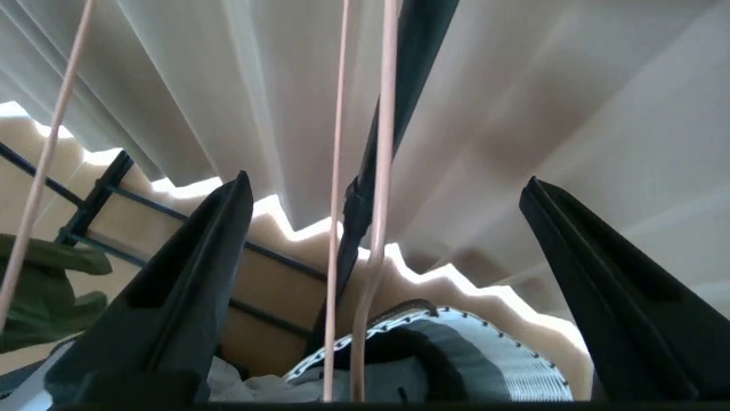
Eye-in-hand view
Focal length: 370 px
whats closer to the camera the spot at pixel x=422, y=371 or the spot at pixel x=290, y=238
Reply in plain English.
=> Closer: the spot at pixel x=422, y=371
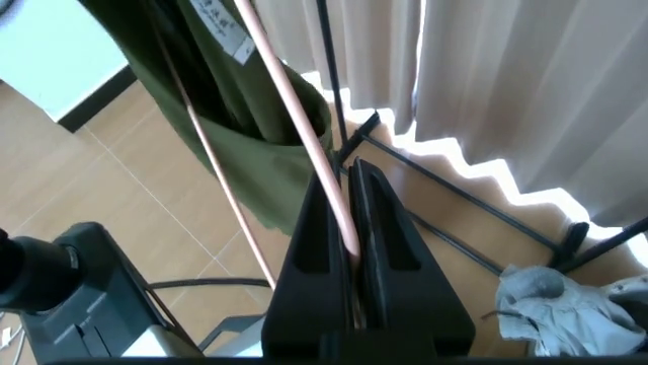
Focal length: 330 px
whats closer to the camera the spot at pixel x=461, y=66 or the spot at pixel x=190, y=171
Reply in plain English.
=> Closer: the spot at pixel x=461, y=66
